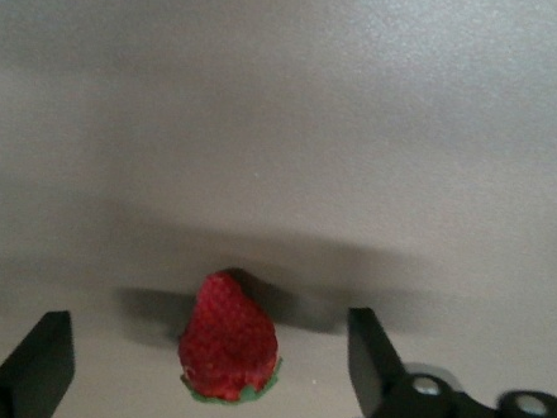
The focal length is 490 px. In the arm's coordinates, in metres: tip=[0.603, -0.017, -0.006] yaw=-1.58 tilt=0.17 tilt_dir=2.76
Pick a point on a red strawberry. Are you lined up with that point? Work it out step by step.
Red strawberry: at (228, 345)
Going straight down, the gripper lands at: (211, 322)
Gap right in the image ~ 0.008 m
Gap up in the image ~ 0.007 m (as if seen from straight overhead; perspective puts the point's pixel below the landing spot)
Image right, in the arm's axes = (cos(yaw), sin(yaw)) = (cos(-1.58), sin(-1.58)) = (-0.009, -1.000)
Image up, in the arm's axes = (-sin(yaw), cos(yaw)) = (1.000, -0.009)
Move = gap right * image right + gap up * image up = 0.008 * (-0.009, -1.000) + 0.007 * (1.000, -0.009) = (0.007, -0.008) m
Target = tip + move = (0.603, -0.017) + (0.007, -0.008) = (0.610, -0.025) m
Length of the move = sqrt(0.007**2 + (-0.008)**2) = 0.011 m
Lined up (within 0.02 m)? 0.011 < 0.02, so yes
